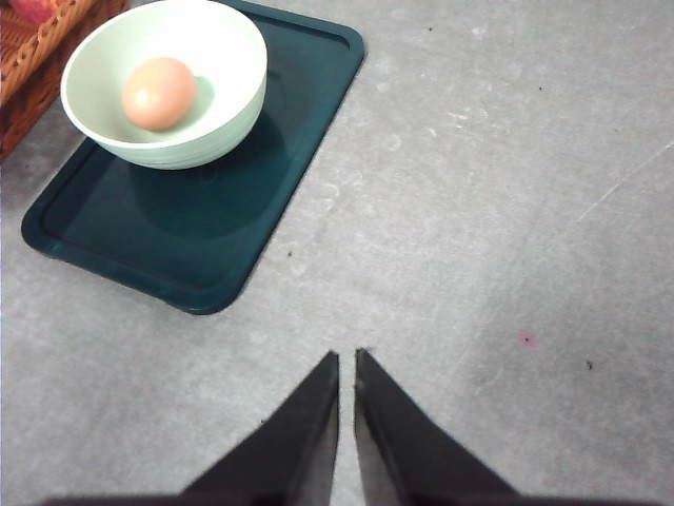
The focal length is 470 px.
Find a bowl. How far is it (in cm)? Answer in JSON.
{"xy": [209, 36], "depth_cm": 33.1}
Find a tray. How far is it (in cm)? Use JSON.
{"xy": [181, 236], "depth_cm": 32.4}
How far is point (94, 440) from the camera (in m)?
0.272
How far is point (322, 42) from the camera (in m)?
0.402
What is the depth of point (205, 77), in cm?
34.7
